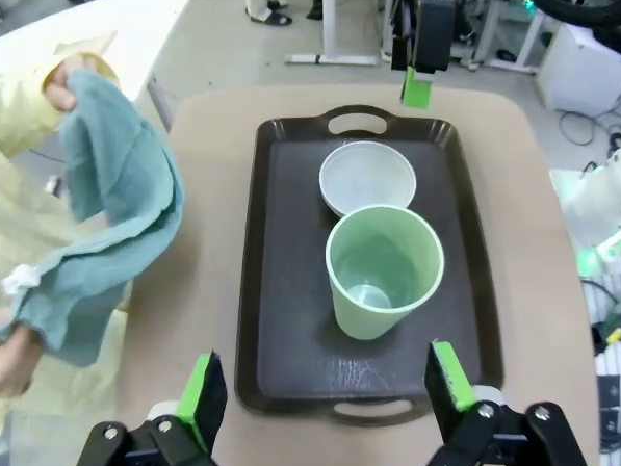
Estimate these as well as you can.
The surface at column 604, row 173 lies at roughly 51.9 centimetres from the camera.
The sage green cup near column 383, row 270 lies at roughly 38.0 centimetres from the camera.
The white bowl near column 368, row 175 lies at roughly 48.2 centimetres from the camera.
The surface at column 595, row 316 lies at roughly 54.3 centimetres from the camera.
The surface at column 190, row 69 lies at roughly 204.6 centimetres from the camera.
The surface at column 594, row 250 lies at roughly 58.5 centimetres from the camera.
